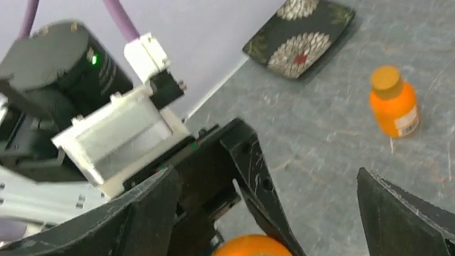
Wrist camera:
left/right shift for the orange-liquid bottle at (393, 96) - 6.5 in right
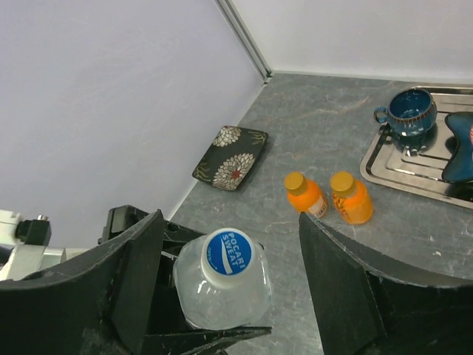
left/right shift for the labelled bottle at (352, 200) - 7.9 in right
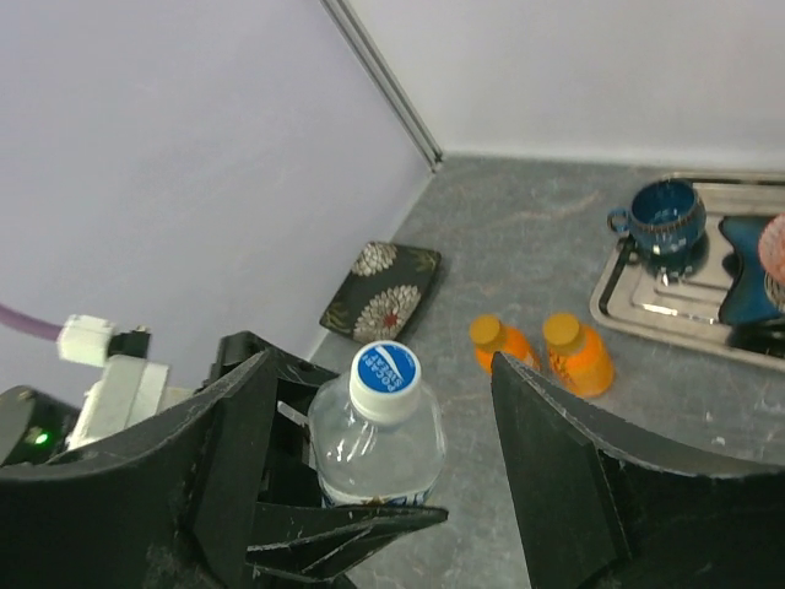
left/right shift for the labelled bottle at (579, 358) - 8.0 in right
